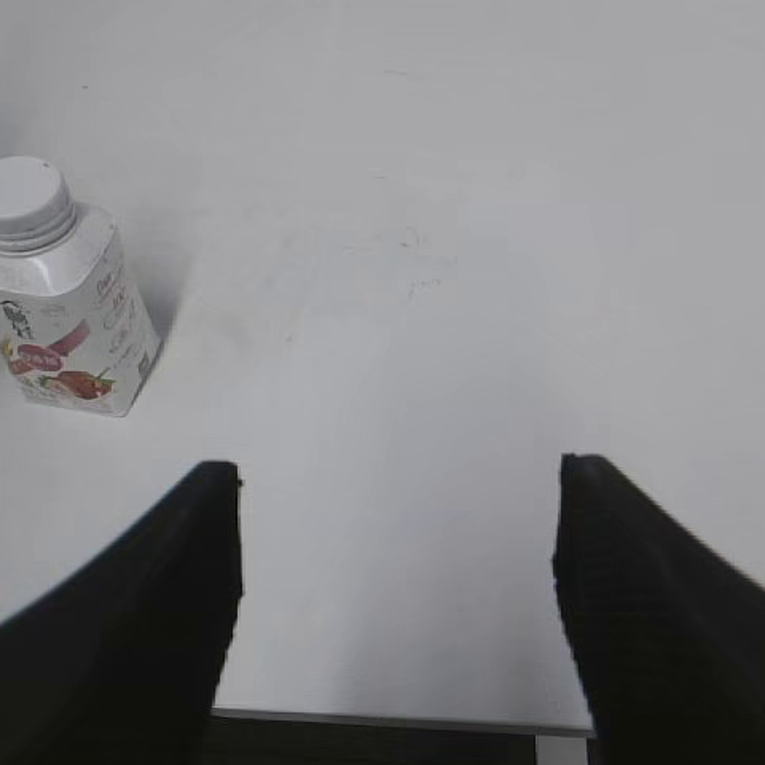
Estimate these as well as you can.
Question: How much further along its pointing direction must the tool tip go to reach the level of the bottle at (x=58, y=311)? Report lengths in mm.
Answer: Around 201 millimetres.

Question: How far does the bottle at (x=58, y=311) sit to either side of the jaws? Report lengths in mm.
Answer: Left by 135 millimetres.

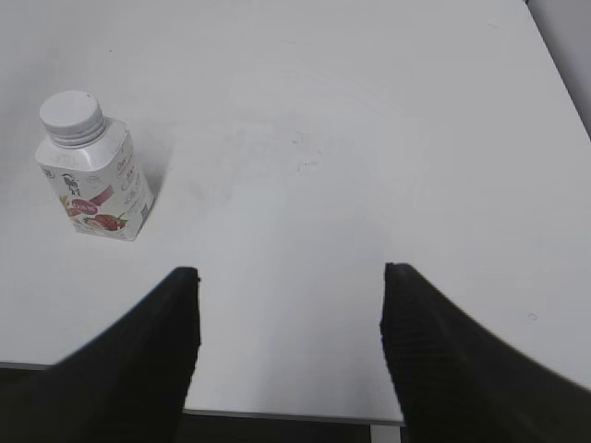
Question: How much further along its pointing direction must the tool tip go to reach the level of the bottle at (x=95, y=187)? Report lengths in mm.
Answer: Around 205 millimetres.

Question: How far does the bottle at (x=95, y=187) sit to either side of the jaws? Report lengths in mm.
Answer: Left by 137 millimetres.

